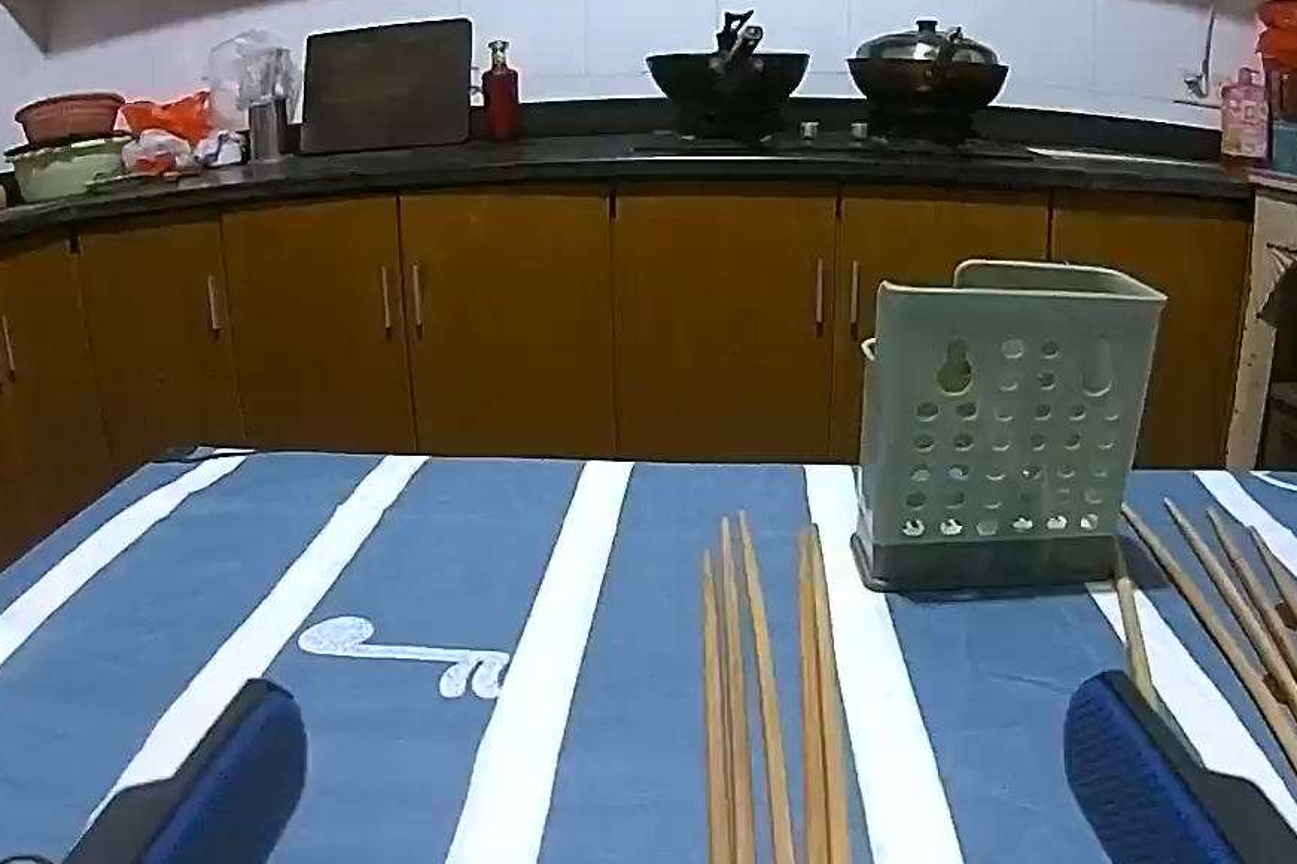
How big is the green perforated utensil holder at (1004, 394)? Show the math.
Physical span ≈ 16.0 cm
Edge pixels: (999, 588), (1017, 262)
Span in the image = √((1017 - 999)² + (588 - 262)²) = 326 px
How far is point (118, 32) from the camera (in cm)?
195.7
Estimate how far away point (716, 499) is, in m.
0.52
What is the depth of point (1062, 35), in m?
1.88
